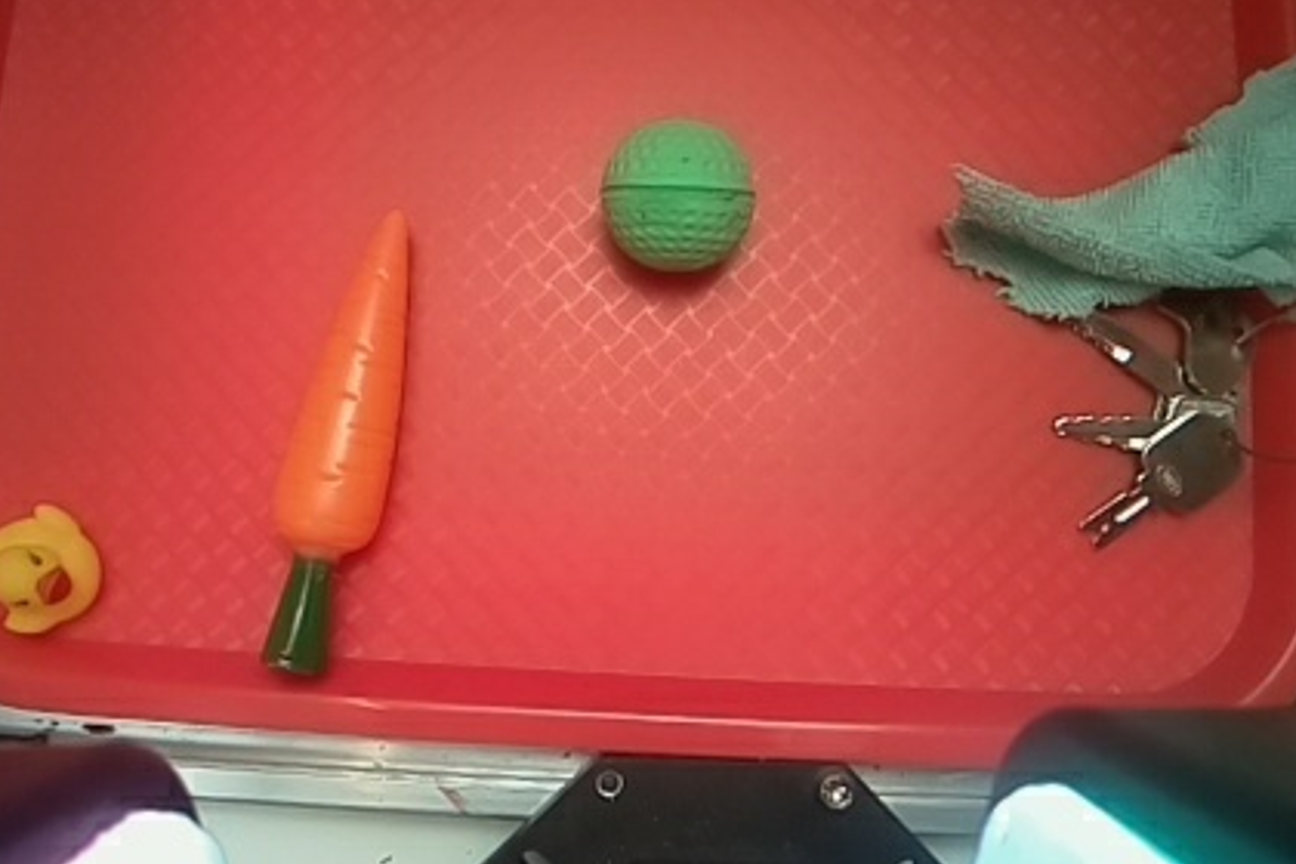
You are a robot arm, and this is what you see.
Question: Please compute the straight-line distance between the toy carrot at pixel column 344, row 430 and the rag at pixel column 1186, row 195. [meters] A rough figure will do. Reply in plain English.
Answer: distance from the toy carrot at pixel column 344, row 430 to the rag at pixel column 1186, row 195 is roughly 0.24 meters

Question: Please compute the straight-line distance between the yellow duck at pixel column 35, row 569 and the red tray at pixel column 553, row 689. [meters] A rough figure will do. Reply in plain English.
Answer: distance from the yellow duck at pixel column 35, row 569 to the red tray at pixel column 553, row 689 is roughly 0.15 meters

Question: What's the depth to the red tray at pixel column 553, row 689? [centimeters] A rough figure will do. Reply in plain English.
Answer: Seen from the camera, the red tray at pixel column 553, row 689 lies at a depth of 28 centimeters.

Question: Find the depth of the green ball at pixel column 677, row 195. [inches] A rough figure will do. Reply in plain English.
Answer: The green ball at pixel column 677, row 195 lies at roughly 11 inches from the camera.

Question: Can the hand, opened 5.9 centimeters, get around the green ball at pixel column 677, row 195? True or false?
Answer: True.

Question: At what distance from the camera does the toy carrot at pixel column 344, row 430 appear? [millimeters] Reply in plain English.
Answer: The distance between the lens and the toy carrot at pixel column 344, row 430 is 281 millimeters.

